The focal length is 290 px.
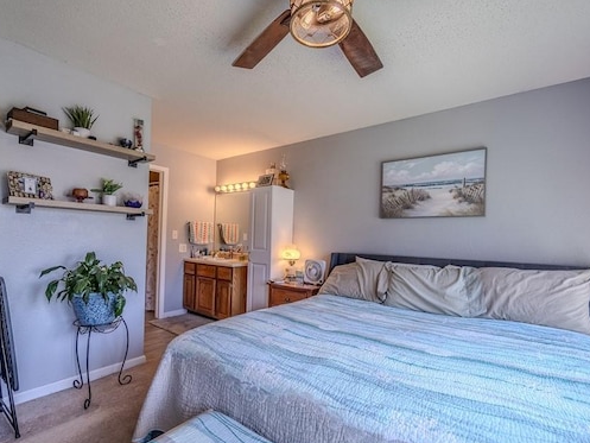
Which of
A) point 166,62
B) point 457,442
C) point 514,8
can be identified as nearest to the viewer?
point 457,442

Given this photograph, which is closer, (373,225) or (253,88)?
(253,88)

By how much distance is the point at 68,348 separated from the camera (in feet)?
7.25

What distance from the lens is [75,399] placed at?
2.04 meters

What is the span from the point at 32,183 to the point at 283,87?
2.08m

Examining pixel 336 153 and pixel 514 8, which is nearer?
pixel 514 8

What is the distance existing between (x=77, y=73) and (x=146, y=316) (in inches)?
128

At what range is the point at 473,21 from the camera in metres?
1.84

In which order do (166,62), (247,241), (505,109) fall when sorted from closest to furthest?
(166,62)
(505,109)
(247,241)

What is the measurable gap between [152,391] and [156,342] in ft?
6.66

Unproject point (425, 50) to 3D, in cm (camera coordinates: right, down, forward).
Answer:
(89, -117, 210)

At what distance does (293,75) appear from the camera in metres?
2.39

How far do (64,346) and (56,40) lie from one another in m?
2.27

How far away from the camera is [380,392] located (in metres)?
1.03

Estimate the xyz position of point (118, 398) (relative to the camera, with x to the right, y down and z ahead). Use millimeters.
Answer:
(-1350, 1348, 2088)

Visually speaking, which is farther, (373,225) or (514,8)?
(373,225)

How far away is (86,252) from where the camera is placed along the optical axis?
2333mm

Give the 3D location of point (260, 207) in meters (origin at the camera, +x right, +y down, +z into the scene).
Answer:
(-0.48, -0.18, 3.89)

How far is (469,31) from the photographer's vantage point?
1910 mm

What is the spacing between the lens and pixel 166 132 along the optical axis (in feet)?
12.1

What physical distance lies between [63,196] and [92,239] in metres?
0.40

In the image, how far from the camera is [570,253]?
2.40m

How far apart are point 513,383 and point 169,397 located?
1.55 metres
